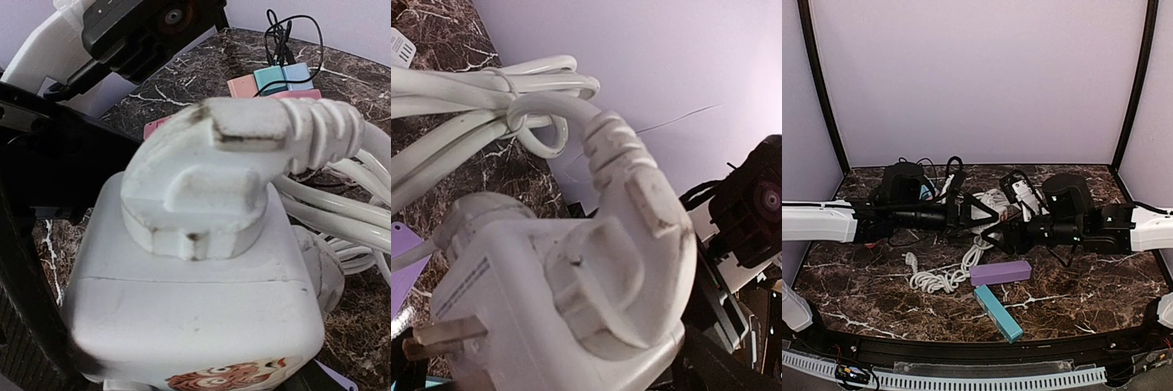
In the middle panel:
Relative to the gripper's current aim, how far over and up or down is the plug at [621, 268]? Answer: 1.3 cm to the right, 5.0 cm up
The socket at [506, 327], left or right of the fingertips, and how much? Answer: 1.1 cm to the left
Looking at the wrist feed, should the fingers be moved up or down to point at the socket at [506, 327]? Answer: up
